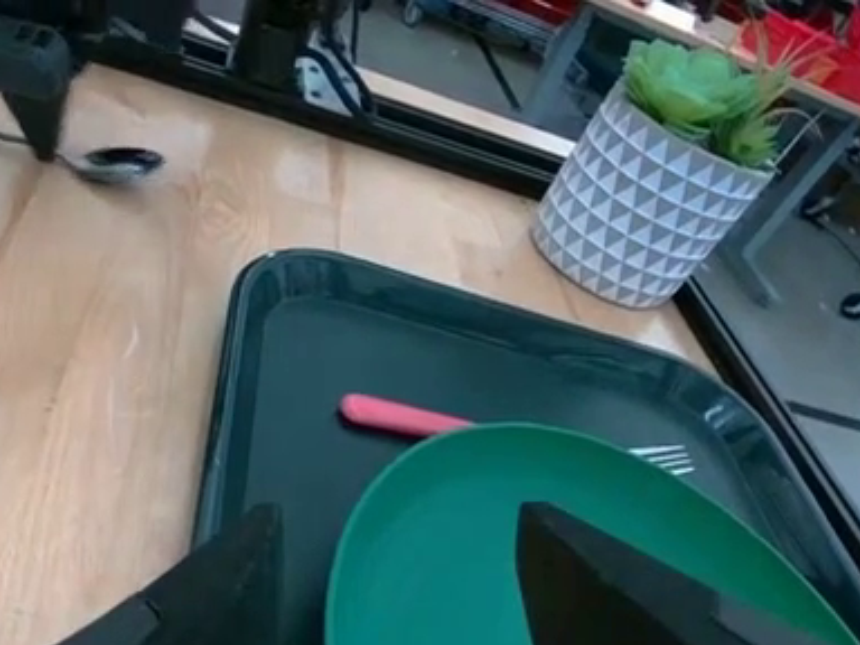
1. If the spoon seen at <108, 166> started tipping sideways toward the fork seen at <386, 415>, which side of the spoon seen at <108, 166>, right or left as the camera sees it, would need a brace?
right
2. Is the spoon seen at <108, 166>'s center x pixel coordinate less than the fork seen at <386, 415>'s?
yes
